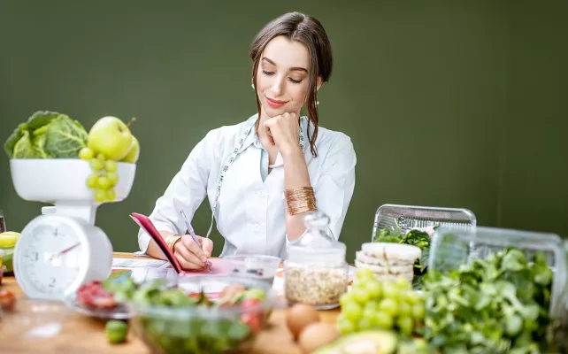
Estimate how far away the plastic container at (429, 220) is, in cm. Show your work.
Endpoints: (372, 227), (475, 215)
Real span ≈ 38.2 cm
Span in the image = √((475 - 372)² + (227 - 215)²) = 104 px
Focal length ≈ 490 px
Depth = focal length × real span / span in the image = 490 × 38.2 / 104 = 180.0 cm
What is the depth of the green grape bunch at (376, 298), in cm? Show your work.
Endpoints: (339, 302), (424, 302)
Real span ≈ 15.9 cm
Span in the image = 424 - 339 = 85 px
Depth = focal length × real span / span in the image = 490 × 15.9 / 85 = 91.7 cm
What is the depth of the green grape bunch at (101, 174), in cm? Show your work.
Endpoints: (87, 146), (102, 202)
Real span ≈ 13.1 cm
Span in the image = √((102 - 87)² + (202 - 146)²) = 58 px
Depth = focal length × real span / span in the image = 490 × 13.1 / 58 = 110.7 cm
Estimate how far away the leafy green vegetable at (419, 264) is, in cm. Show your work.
Endpoints: (415, 229), (415, 288)
Real span ≈ 18.1 cm
Span in the image = 288 - 229 = 59 px
Depth = focal length × real span / span in the image = 490 × 18.1 / 59 = 150.3 cm
